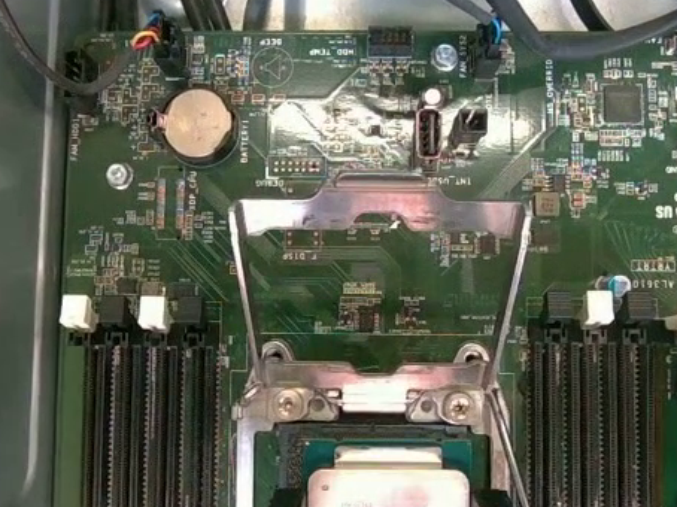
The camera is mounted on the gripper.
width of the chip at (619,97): 1 centimeter
